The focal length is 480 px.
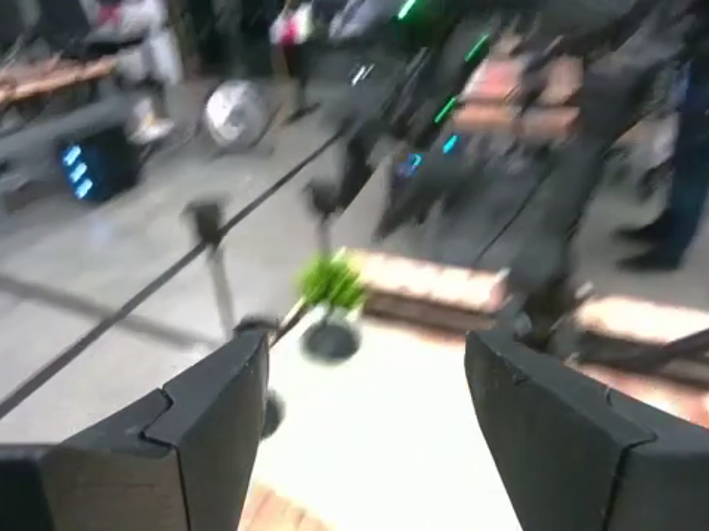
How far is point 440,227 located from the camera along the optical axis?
8.187ft

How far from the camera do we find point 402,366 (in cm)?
59.0

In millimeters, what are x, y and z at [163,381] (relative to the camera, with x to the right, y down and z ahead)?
(-775, 469, 1883)

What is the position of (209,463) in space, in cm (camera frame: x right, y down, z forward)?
(-2.1, 2.9, 6.7)

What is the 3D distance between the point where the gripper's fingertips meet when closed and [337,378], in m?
0.478

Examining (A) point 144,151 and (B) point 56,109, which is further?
(A) point 144,151

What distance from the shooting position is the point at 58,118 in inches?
126.90

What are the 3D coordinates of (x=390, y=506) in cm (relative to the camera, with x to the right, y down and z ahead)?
(3.2, 22.0, 43.3)

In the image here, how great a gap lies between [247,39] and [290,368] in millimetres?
4904

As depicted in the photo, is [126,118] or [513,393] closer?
[513,393]

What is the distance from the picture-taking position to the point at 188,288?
2491mm

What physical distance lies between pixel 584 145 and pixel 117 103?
12.407 ft

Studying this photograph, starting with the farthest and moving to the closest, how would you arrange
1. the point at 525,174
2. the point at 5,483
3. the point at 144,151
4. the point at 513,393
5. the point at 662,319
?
the point at 144,151 → the point at 525,174 → the point at 662,319 → the point at 513,393 → the point at 5,483

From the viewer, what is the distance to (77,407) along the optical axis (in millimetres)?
1757

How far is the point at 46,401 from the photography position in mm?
1783

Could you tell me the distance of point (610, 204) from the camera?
9.791 feet

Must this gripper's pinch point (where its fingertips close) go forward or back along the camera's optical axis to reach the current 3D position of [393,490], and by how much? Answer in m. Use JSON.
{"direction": "forward", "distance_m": 0.338}

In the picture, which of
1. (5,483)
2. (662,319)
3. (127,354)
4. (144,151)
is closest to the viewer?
(5,483)

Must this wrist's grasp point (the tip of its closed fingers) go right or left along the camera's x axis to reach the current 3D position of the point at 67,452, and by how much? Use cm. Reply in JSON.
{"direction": "left", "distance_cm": 2.6}

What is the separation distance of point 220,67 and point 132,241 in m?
2.793

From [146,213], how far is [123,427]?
11.657 ft

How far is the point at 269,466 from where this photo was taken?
461 mm

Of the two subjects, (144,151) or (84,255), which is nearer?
(84,255)

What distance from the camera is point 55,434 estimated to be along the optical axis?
5.399ft

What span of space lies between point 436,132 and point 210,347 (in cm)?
182.8

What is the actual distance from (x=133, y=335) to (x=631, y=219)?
2.748 m

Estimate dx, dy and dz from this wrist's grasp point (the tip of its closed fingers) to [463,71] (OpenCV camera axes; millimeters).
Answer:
(98, -203, 348)
